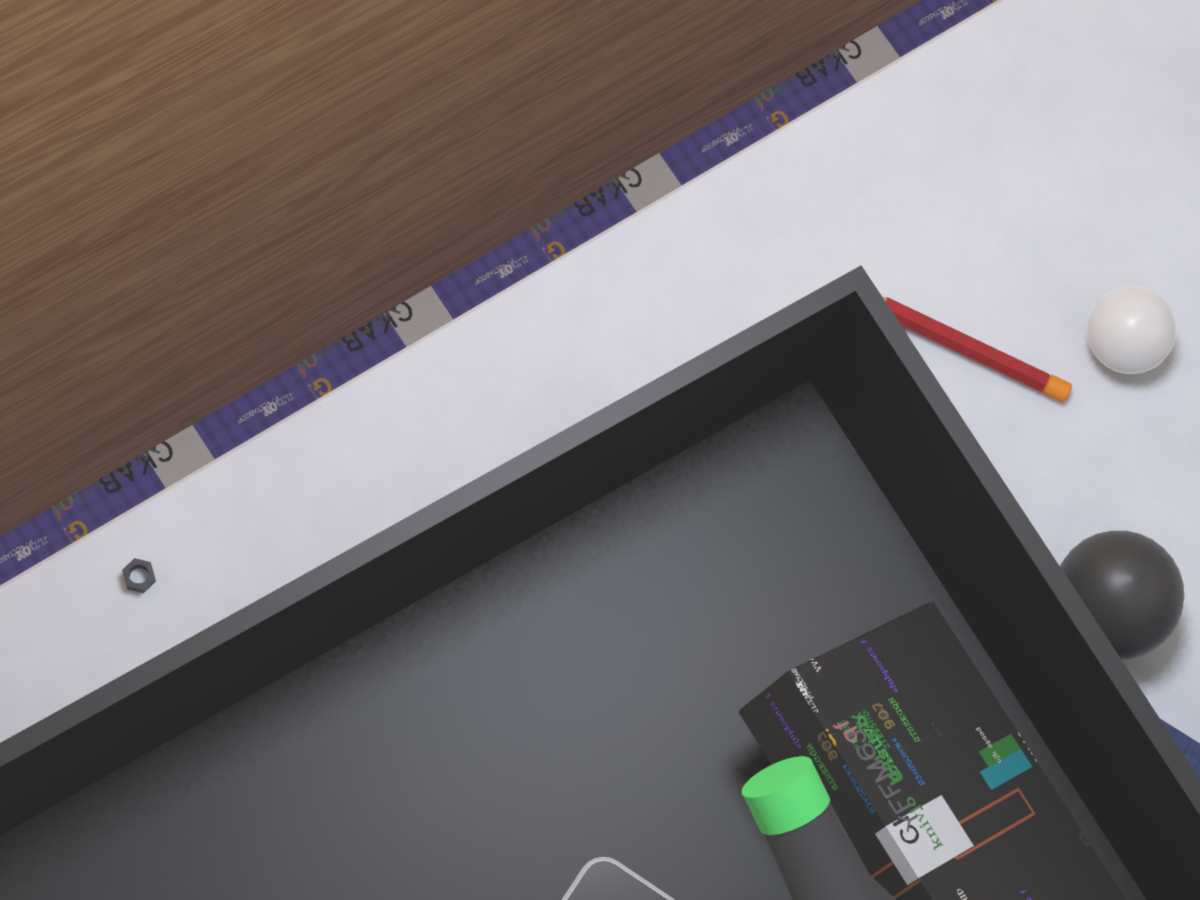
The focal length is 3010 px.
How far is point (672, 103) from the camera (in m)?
2.081
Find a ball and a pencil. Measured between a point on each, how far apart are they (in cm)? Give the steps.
Ball: at (1127, 589), depth ≈ 128.9 cm
Pencil: at (980, 351), depth ≈ 136.6 cm
Offset across the image ≈ 11.7 cm
Depth offset = 136.6 - 128.9 = 7.7 cm
Straight-line distance = sqrt(offset across the image^2 + depth offset^2) = sqrt(11.7^2 + 7.7^2) = 14.0 cm
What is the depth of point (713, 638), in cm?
132.0
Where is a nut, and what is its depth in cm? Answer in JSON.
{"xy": [134, 566], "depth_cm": 130.3}
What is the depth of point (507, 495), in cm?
122.7
